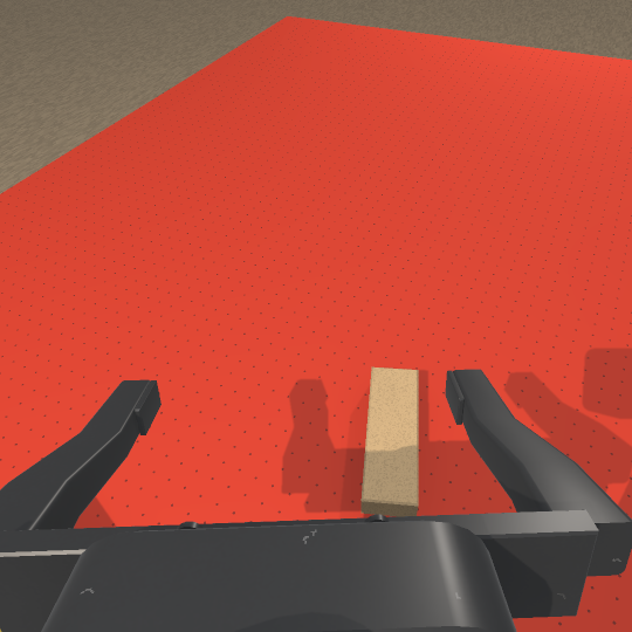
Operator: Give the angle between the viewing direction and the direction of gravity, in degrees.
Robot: 43 degrees.
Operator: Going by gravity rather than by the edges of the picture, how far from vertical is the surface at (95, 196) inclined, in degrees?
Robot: 90 degrees.
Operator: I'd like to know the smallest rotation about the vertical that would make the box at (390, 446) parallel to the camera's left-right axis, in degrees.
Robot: 82 degrees.
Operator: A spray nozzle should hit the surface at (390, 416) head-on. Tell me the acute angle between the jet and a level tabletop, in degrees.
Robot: 90 degrees.
